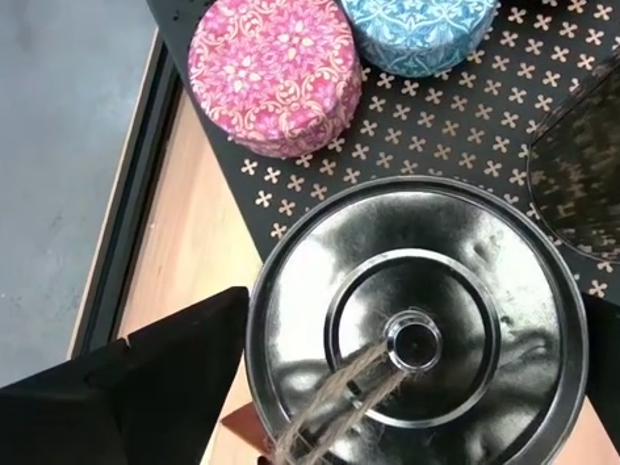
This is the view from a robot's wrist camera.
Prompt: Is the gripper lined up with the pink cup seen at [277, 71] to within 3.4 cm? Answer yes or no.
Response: No.

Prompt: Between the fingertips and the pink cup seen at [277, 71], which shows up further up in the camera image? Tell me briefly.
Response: The pink cup seen at [277, 71] is further up in the camera image.

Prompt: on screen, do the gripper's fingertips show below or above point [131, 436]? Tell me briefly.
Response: The gripper's fingertips appear above point [131, 436] in the image.

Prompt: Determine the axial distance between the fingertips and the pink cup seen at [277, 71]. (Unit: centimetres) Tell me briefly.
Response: The approach-axis offset between the TCP and the pink cup seen at [277, 71] is 6.5 cm.

